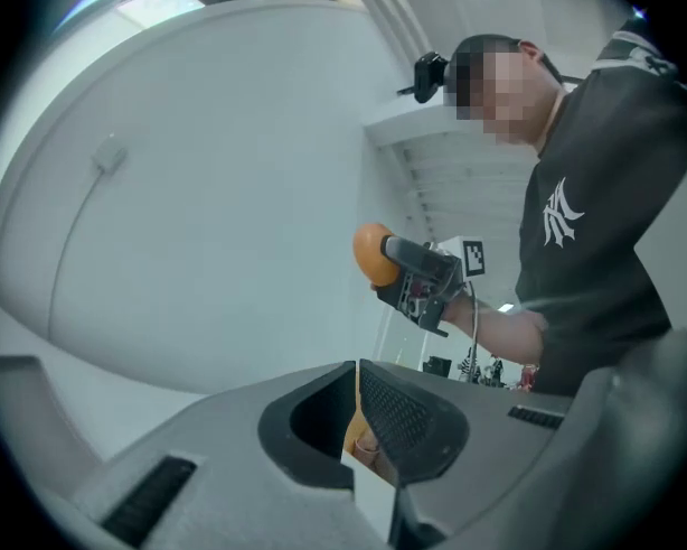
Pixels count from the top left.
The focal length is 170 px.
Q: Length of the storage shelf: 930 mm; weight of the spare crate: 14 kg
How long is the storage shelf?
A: 930 mm
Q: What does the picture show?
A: A person in a dark shirt and cap holds a gripper device with a rounded orange object, seen from a low fisheye camera above another gripper's jaws.
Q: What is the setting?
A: It is an indoor room with plain, pale walls.
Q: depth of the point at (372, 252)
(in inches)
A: Around 9.0 inches.
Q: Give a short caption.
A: A person handles a rounded orange object with a gripper.
